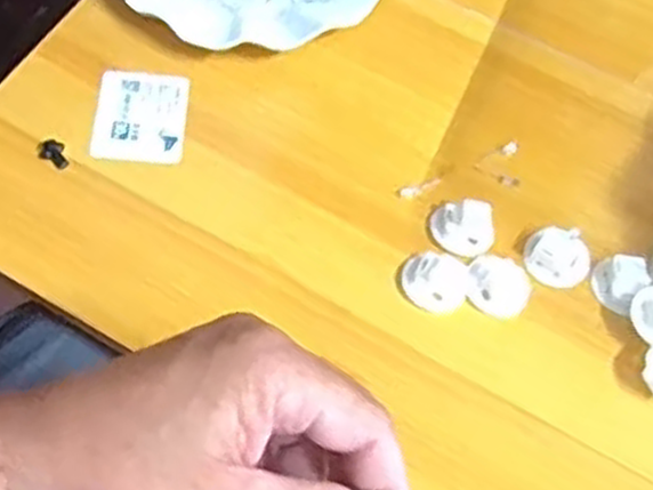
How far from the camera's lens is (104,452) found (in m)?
0.264

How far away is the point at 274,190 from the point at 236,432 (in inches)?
9.23

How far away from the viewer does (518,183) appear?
515 mm

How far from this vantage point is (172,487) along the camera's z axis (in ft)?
0.883

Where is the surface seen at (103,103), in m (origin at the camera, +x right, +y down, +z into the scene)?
(-0.127, -0.080, 0.499)

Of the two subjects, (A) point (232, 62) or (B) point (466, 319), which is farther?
(A) point (232, 62)

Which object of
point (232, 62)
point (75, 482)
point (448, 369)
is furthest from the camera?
point (232, 62)

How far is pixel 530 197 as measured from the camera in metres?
0.513

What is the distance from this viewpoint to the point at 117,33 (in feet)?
1.679

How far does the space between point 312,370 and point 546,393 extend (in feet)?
0.695

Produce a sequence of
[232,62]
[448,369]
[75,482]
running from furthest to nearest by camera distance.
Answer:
[232,62]
[448,369]
[75,482]

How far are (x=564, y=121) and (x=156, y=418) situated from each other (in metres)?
0.352

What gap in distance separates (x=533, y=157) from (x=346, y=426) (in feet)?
0.914

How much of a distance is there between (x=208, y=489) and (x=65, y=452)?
1.73 inches

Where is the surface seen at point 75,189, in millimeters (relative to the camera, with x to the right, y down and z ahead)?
(-134, -30, 472)

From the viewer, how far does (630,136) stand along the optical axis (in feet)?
1.796

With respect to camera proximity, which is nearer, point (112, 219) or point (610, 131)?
point (112, 219)

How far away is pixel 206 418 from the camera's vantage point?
27.4 cm

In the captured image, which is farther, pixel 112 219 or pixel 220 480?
pixel 112 219

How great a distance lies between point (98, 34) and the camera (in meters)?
0.510

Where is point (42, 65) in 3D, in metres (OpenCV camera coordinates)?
(-0.162, -0.102, 0.499)

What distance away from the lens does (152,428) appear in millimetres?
269

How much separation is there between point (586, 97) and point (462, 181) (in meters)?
0.106
